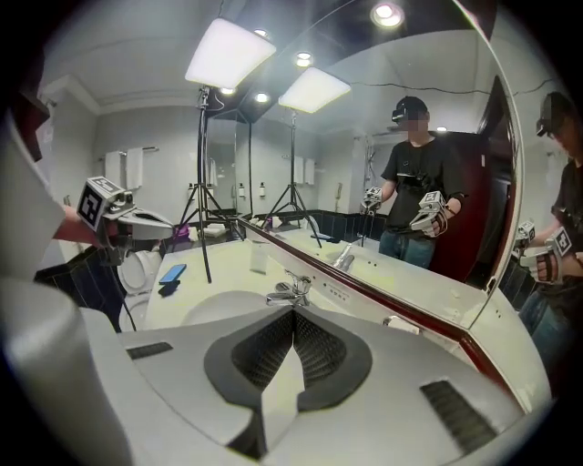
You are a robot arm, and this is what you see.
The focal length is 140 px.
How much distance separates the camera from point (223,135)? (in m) 1.20 m
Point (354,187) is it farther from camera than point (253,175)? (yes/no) yes
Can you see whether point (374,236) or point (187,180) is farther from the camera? point (374,236)
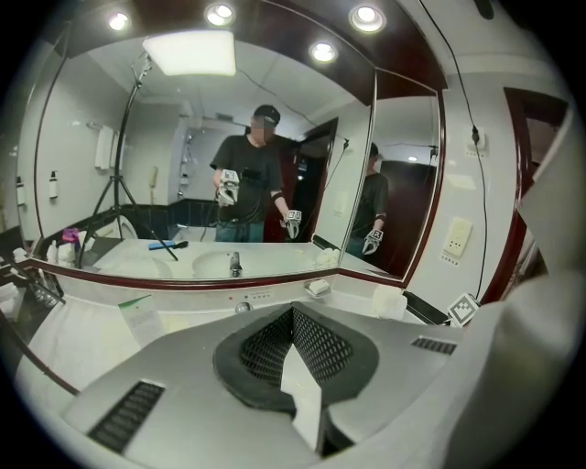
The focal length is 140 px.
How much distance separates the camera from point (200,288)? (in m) 0.36 m
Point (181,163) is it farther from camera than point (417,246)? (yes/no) yes
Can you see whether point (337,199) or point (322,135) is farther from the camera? point (322,135)
